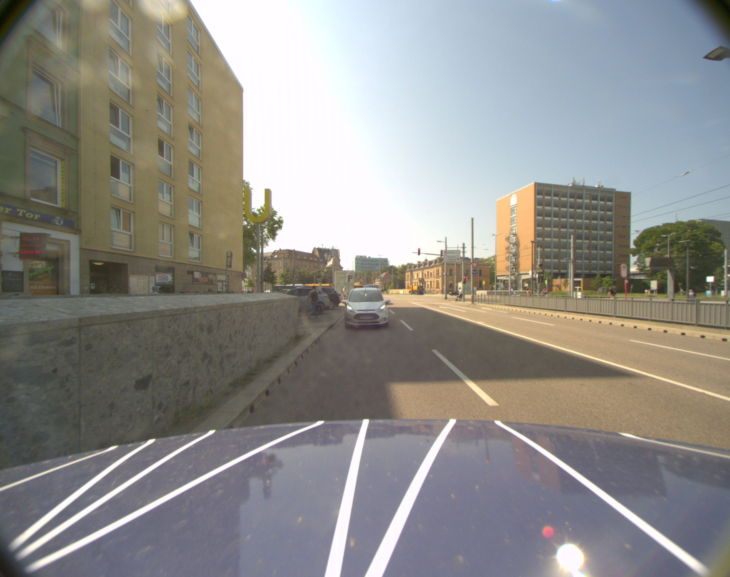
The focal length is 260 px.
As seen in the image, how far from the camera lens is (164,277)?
16.8 m

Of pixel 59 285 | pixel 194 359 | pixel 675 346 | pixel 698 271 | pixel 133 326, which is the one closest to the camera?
pixel 133 326

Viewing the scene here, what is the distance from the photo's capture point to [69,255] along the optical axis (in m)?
11.4

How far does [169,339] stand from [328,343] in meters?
5.35

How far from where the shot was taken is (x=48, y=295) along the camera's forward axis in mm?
10920

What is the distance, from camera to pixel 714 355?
6.43 metres

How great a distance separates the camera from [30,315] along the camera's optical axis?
11.7 feet

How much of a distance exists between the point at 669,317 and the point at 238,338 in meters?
14.3

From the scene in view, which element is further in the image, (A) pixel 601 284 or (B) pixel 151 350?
(A) pixel 601 284

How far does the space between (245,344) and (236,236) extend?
25.1m

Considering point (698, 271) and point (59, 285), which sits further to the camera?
point (698, 271)

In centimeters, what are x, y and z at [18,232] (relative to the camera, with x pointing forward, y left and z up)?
(977, 1328, 225)

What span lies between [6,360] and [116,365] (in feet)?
2.24

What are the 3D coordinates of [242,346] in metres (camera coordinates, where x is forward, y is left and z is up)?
(4.21, 2.04, -0.90)

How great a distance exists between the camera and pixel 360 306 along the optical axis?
9806 mm

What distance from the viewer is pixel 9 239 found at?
31.3 feet

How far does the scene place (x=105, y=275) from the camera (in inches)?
561

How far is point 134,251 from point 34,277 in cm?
438

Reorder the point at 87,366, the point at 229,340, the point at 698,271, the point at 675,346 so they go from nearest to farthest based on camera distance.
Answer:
the point at 87,366, the point at 229,340, the point at 675,346, the point at 698,271

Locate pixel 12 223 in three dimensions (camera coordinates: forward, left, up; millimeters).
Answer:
(9520, 13134, 2504)

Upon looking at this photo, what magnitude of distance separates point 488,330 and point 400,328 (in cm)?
324

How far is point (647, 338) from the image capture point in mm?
8611

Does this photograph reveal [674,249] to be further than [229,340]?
Yes
